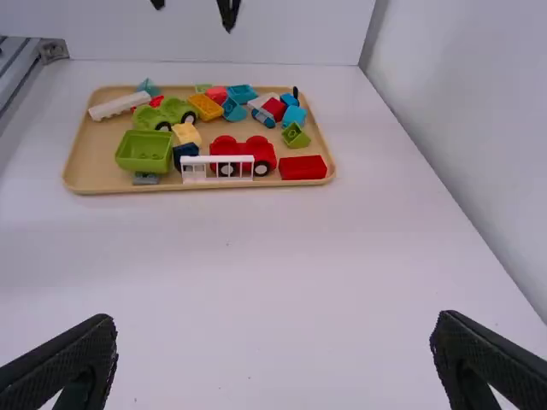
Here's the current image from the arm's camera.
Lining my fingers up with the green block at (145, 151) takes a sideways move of 18 cm to the left.
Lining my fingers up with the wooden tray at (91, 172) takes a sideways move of 25 cm to the left.
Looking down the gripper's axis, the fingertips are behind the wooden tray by 36 cm.
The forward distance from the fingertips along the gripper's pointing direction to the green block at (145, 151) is 38 cm.
